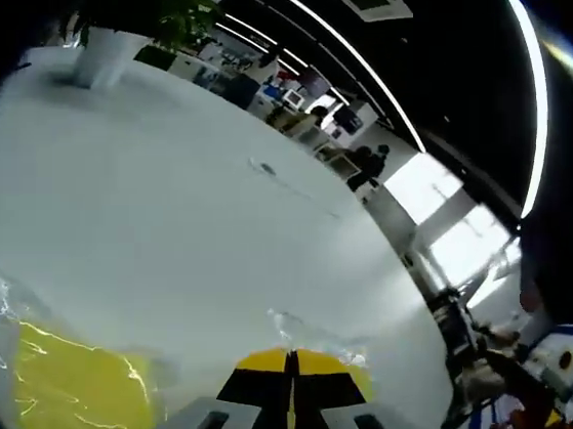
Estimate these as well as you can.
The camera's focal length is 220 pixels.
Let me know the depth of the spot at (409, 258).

In this image, the depth of the spot at (409, 258) is roughly 2.04 m.

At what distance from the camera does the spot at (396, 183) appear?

The spot at (396, 183) has a depth from the camera of 5.13 m.

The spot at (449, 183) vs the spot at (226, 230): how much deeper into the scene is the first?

In this image, the spot at (449, 183) is behind the spot at (226, 230) by roughly 3.87 m.

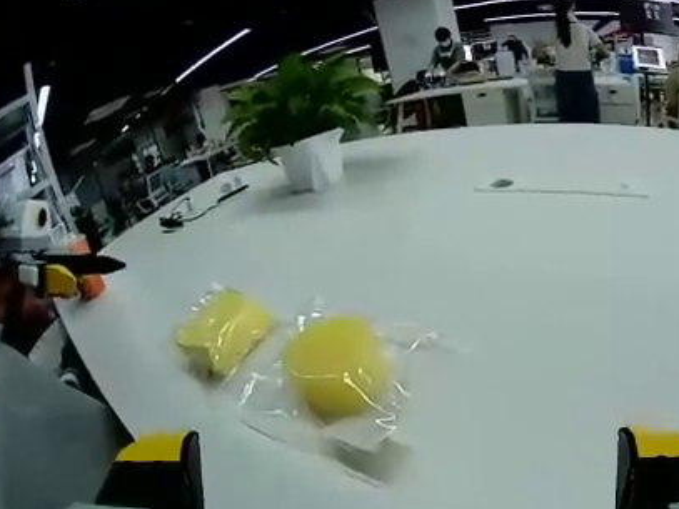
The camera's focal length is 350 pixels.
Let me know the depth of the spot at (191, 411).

In this image, the depth of the spot at (191, 411) is roughly 0.30 m.

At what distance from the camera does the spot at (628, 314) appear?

The spot at (628, 314) has a depth from the camera of 0.22 m.

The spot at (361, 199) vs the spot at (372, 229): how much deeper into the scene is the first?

In this image, the spot at (361, 199) is behind the spot at (372, 229) by roughly 0.14 m.

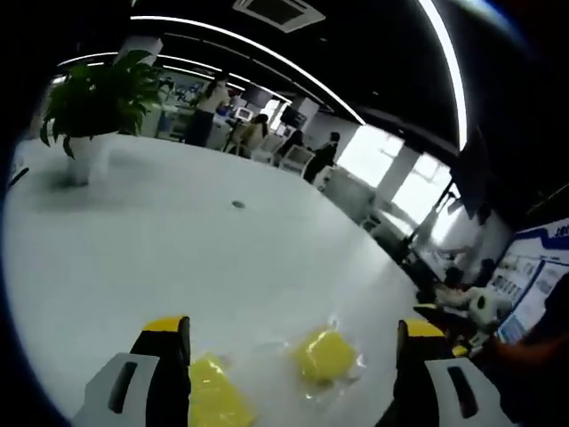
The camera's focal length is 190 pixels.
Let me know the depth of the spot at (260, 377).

In this image, the depth of the spot at (260, 377) is roughly 0.18 m.

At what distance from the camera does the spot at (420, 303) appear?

The spot at (420, 303) has a depth from the camera of 0.57 m.

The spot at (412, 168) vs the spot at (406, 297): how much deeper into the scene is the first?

In this image, the spot at (412, 168) is behind the spot at (406, 297) by roughly 3.45 m.

